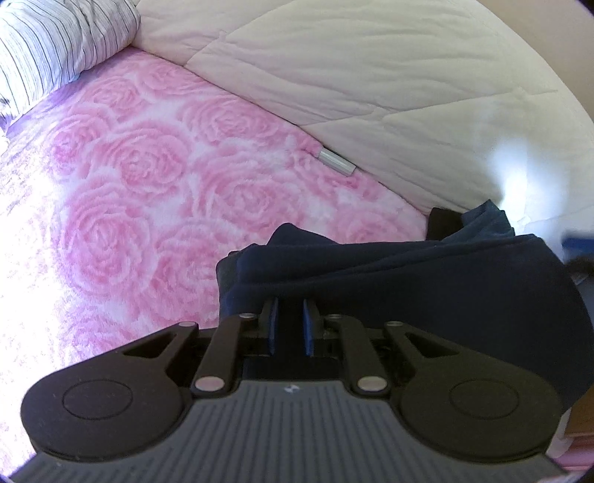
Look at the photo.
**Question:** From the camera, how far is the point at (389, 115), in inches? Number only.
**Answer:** 10.0

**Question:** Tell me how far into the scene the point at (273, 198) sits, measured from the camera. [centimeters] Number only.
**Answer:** 30.1

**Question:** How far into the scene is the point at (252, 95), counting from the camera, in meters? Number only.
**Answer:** 0.307

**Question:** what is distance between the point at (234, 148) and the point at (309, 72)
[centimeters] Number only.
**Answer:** 12.4

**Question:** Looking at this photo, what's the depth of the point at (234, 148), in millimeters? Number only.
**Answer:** 311

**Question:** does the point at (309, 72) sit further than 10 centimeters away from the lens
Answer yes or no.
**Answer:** Yes.

